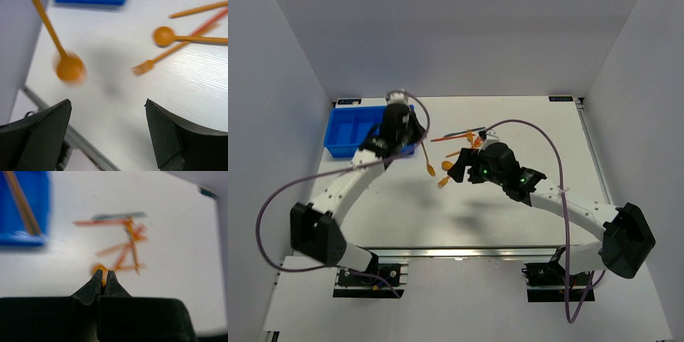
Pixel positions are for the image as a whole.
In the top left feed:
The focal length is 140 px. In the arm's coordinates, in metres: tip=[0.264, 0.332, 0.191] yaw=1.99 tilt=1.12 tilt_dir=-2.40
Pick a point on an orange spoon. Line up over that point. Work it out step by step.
Orange spoon: pixel (163, 36)
Where the gripper would land: (157, 105)
Offset right in the image ≈ 0.025 m
Offset up in the image ≈ 0.142 m
Image right, in the arm's axes = (cos(yaw), sin(yaw)) = (cos(1.99), sin(1.99)) = (-0.407, 0.913)
Image up, in the arm's axes = (-sin(yaw), cos(yaw)) = (-0.913, -0.407)
Move = offset right × image right + offset up × image up = 0.025 × (-0.407, 0.913) + 0.142 × (-0.913, -0.407) = (-0.140, -0.035) m
New position = tip + move = (0.264, 0.332) + (-0.140, -0.035) = (0.124, 0.297) m
Length of the move = √((-0.140)² + (-0.035)²) = 0.144 m
Lined up already (within 0.02 m)? 0.144 ≥ 0.02, so no
